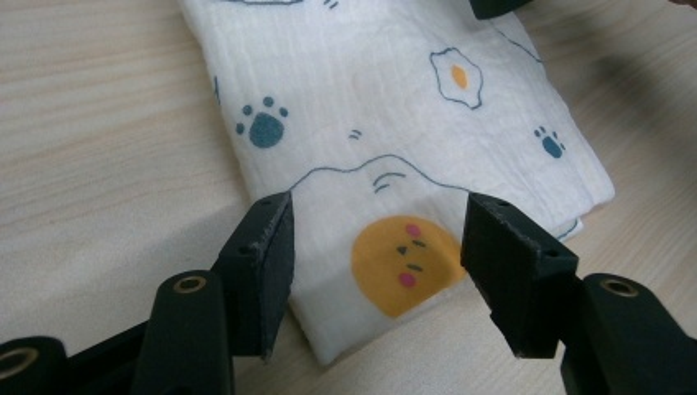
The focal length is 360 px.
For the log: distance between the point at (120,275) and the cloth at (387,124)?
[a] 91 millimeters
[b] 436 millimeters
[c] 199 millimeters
a
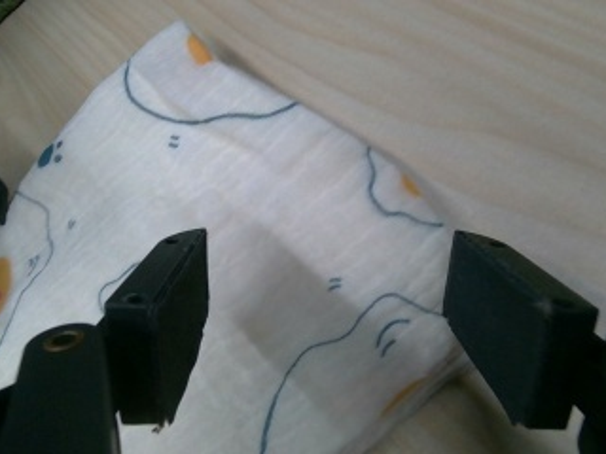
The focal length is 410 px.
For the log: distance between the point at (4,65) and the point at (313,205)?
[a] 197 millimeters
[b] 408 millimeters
a
